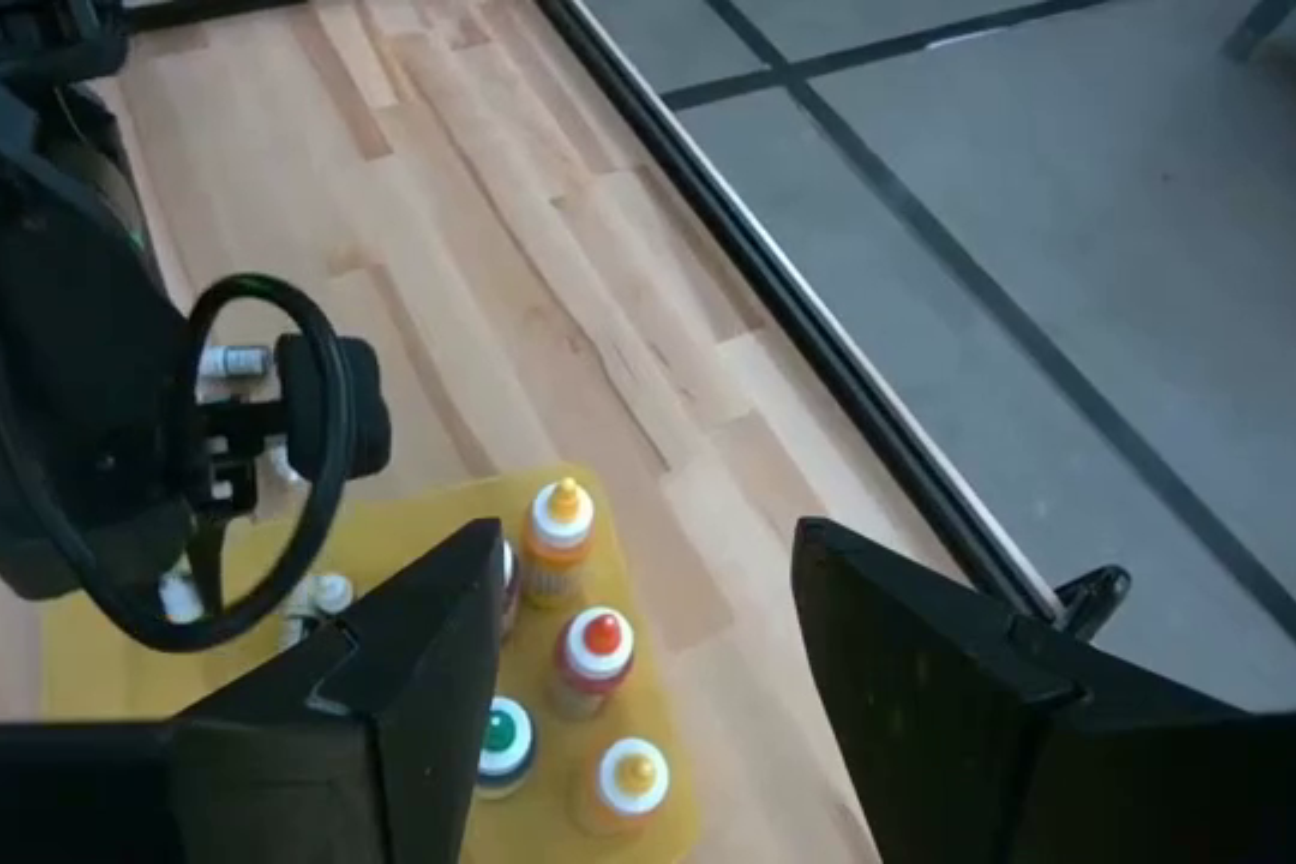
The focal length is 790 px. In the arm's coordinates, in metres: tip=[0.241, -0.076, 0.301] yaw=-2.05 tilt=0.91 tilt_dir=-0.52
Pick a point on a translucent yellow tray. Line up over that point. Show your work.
Translucent yellow tray: pixel (111, 680)
Going straight down, the gripper lands at: (572, 806)
Error right in the picture ≈ -0.228 m
Error up in the picture ≈ 0.051 m
Picture right, in the arm's axes = (cos(yaw), sin(yaw)) = (cos(-2.05), sin(-2.05)) = (-0.461, -0.887)
Picture up, in the arm's axes = (-sin(yaw), cos(yaw)) = (0.887, -0.461)
Move = error right × picture right + error up × picture up = -0.228 × (-0.461, -0.887) + 0.051 × (0.887, -0.461) = (0.150, 0.179) m
Goal = tip + move = (0.241, -0.076) + (0.150, 0.179) = (0.391, 0.103) m
Length of the move = √(0.150² + 0.179²) = 0.234 m
Lined up to begin with (within 0.02 m)? 0.234 ≥ 0.02, so no
